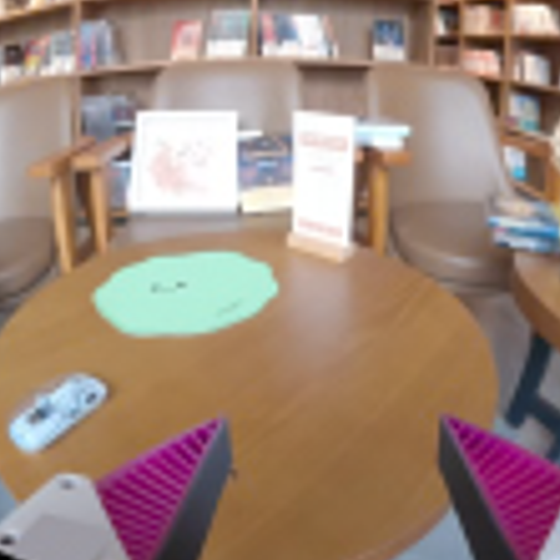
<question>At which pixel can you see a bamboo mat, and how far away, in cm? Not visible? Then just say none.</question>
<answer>none</answer>
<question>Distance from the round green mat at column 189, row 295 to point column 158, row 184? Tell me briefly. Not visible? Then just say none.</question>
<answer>Straight line: 65.8 cm.</answer>
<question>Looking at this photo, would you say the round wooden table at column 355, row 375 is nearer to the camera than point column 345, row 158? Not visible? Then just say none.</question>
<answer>yep</answer>
